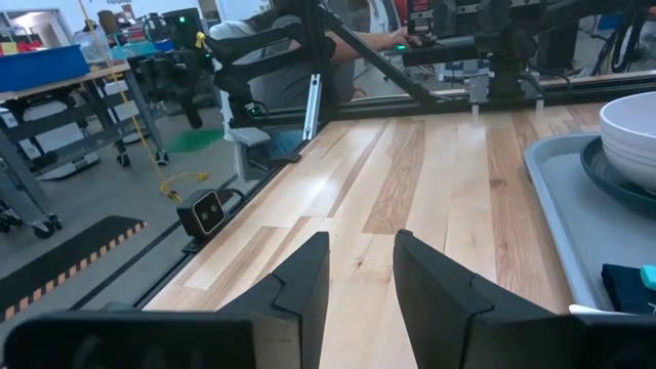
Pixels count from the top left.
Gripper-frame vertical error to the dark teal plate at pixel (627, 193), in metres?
down 0.052 m
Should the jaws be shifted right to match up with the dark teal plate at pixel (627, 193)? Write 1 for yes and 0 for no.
1
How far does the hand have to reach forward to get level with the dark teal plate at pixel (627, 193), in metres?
roughly 0.175 m
